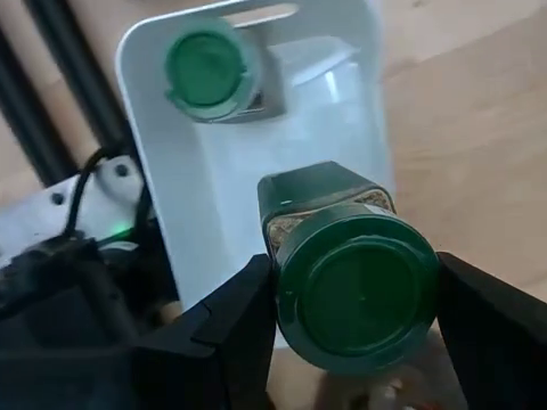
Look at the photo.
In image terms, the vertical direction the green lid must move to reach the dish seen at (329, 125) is up.
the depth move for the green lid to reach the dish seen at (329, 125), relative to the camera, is farther
